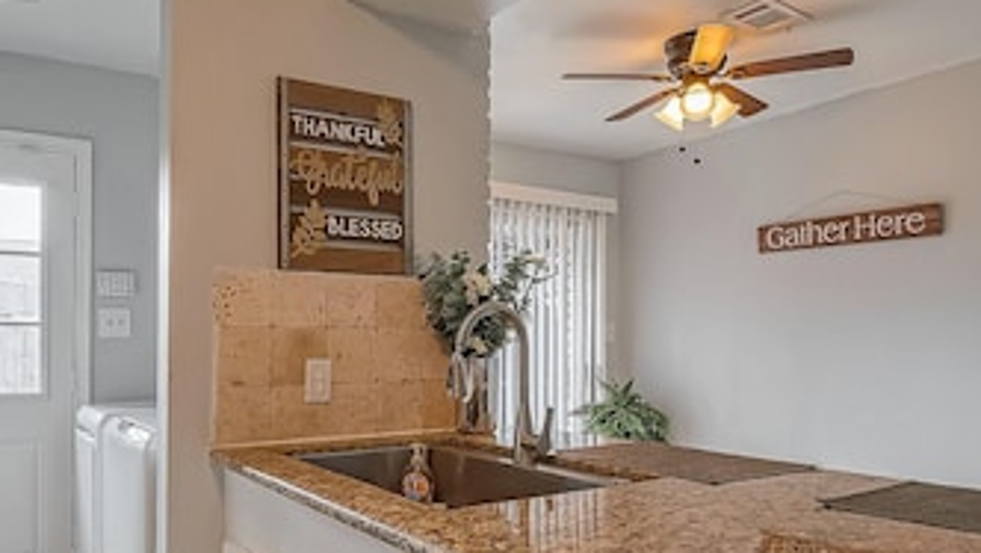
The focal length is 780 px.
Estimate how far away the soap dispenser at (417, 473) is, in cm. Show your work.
Edges: (417, 443), (417, 503)
True span ≈ 14.7 cm
Span in pixels = 503 - 443 = 60 px
Depth = focal length · true span / span in pixels = 780 · 14.7 / 60 = 191.1 cm
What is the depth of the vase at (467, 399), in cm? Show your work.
Edges: (467, 356), (471, 434)
True span ≈ 22.3 cm
Span in pixels = √((471 - 467)² + (434 - 356)²) = 78 px
Depth = focal length · true span / span in pixels = 780 · 22.3 / 78 = 223.0 cm
